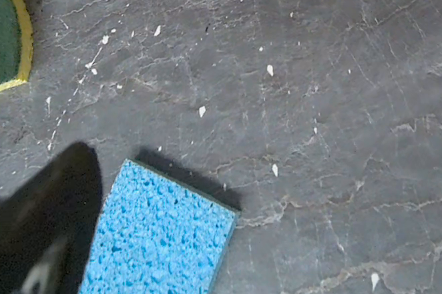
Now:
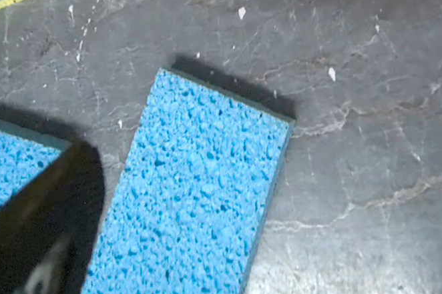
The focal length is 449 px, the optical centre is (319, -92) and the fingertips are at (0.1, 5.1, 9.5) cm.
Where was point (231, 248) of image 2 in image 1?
out of view
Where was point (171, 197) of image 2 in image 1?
[123, 282]
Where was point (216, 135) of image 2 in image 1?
[170, 222]
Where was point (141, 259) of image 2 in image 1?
out of view
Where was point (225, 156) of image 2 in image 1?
[176, 243]
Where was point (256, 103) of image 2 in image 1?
[207, 194]
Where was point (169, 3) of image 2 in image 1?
[138, 99]
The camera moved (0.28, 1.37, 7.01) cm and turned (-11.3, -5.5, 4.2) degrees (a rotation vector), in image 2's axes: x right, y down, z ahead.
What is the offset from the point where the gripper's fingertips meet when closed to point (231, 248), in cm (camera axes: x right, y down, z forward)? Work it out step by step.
In image 1: out of view, so can't triangulate
Depth by eye ~ 21.4 cm
Right of the camera ~ -4.2 cm
Down from the camera ~ 15.1 cm
Offset = (right, down, depth) - fingertips = (-4.2, 15.1, 21.4) - (0.1, 5.1, 9.5) = (-4.3, 10.0, 11.9) cm
If I closed now, would that point be between the fingertips? no
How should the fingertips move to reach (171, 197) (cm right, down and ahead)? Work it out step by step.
In image 1: (123, 282)
Lens distortion: small, but non-square pixels can throw off triangulation
Depth by eye ~ 22.2 cm
Right of the camera ~ -7.3 cm
Down from the camera ~ 13.4 cm
Offset = (right, down, depth) - fingertips = (-7.3, 13.4, 22.2) - (0.1, 5.1, 9.5) = (-7.4, 8.3, 12.7) cm
If I closed now, would that point be between the fingertips? no
